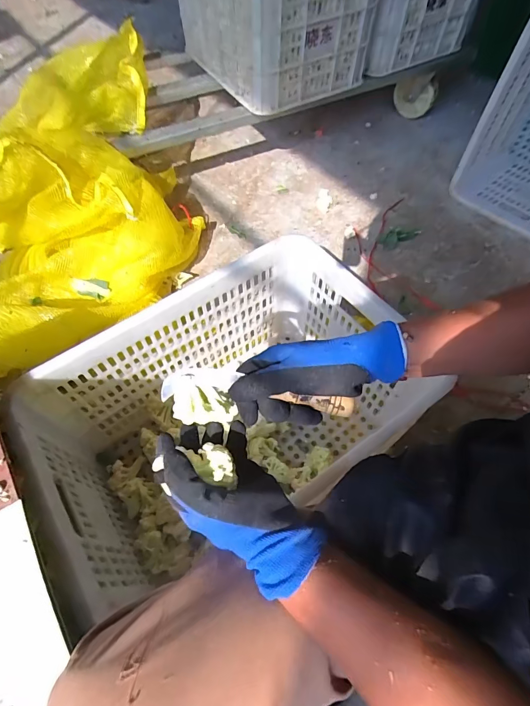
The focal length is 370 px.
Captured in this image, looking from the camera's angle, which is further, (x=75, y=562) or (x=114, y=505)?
(x=114, y=505)

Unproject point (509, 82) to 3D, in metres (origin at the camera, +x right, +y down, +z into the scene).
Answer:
(0.553, -0.616, 0.873)

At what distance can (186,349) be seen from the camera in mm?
691

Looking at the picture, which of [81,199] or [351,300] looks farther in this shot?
[81,199]

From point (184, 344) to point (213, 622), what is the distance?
479 mm

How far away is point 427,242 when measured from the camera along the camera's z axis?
103.3 centimetres

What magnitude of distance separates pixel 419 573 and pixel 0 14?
111.96 inches

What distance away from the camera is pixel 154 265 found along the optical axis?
0.851 meters

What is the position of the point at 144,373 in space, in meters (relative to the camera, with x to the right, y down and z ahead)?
(-0.219, 0.037, 0.661)

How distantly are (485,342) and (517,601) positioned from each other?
193 mm

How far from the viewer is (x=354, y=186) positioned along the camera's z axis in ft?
3.818

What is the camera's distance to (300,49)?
2.811 feet

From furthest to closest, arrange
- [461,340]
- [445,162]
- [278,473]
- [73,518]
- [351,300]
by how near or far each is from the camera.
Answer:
[445,162]
[278,473]
[351,300]
[73,518]
[461,340]

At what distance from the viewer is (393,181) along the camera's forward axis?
1180mm

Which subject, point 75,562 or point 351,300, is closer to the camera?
point 75,562

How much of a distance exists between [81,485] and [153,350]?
24.0 cm

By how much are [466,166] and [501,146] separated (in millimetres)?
143

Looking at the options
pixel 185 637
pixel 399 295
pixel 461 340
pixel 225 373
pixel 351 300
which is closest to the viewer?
pixel 185 637

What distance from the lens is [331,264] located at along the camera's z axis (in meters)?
0.610

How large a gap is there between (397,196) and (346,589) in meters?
1.140

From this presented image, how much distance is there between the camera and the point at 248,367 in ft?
1.172

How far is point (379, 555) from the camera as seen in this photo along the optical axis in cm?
29.5

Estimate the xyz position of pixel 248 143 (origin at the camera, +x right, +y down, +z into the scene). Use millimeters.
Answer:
(-61, -712, 1261)
